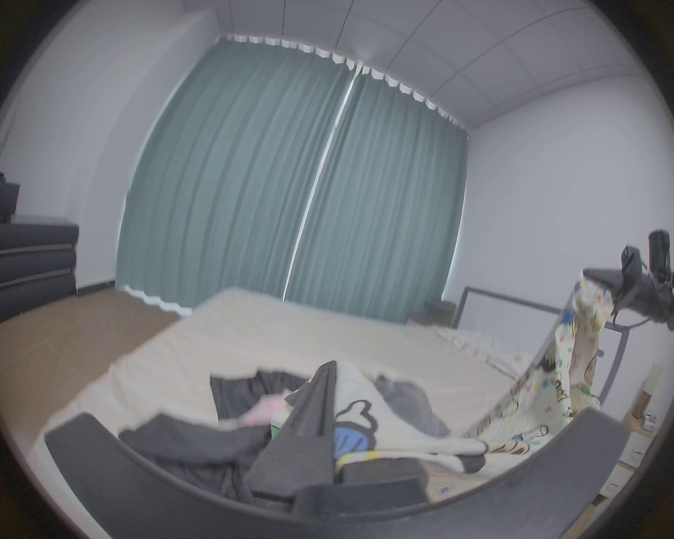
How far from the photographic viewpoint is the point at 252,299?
1036 mm

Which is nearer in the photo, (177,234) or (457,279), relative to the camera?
(177,234)

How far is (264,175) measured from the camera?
1282 millimetres

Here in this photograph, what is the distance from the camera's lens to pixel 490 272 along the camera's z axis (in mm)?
1327

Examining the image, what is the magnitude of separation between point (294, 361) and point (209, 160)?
5.244ft

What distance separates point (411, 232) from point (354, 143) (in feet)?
3.20

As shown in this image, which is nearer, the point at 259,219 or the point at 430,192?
the point at 259,219

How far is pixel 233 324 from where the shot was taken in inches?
25.79

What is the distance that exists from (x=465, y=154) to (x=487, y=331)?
6.720 feet

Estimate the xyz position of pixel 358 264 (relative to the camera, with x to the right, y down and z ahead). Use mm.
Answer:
(190, -45, 1551)

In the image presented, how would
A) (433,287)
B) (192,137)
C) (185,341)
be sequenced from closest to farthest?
1. (185,341)
2. (192,137)
3. (433,287)

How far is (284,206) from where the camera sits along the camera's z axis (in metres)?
1.35

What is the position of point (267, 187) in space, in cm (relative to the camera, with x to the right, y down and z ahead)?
(-53.4, -63.7, 130.1)

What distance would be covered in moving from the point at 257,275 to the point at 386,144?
164.5 cm

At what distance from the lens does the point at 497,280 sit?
49.19 inches

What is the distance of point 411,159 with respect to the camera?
5.107 ft

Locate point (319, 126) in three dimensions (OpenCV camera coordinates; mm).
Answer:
(-144, -1229, 1316)

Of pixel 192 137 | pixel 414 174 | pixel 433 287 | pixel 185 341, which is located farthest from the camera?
pixel 433 287

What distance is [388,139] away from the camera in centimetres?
147.6

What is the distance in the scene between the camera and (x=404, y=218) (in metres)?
1.61

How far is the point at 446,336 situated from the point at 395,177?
4.676 feet

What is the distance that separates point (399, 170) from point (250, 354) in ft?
5.94

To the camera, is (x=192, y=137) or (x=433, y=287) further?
(x=433, y=287)
